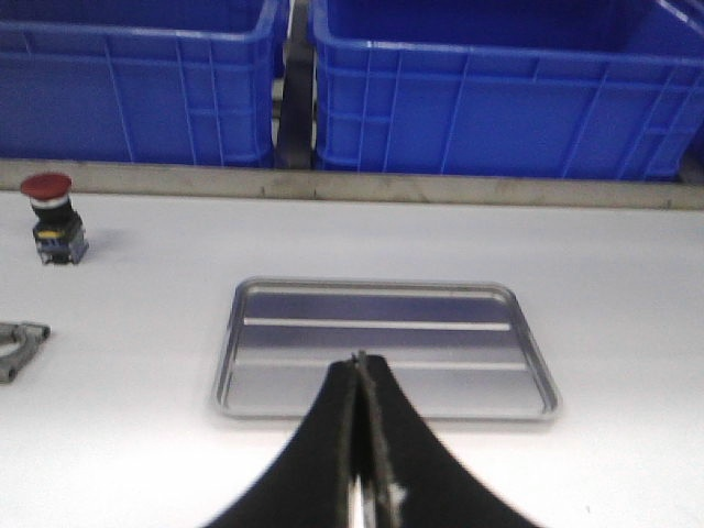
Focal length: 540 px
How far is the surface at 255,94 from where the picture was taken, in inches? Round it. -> 21 inches.
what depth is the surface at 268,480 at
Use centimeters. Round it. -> 7 centimeters.
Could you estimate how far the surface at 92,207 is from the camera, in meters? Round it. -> 0.57 meters.
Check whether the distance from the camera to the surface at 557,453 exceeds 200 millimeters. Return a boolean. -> True
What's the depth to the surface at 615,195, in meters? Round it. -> 0.62 meters.
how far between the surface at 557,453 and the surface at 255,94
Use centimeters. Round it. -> 41 centimeters.
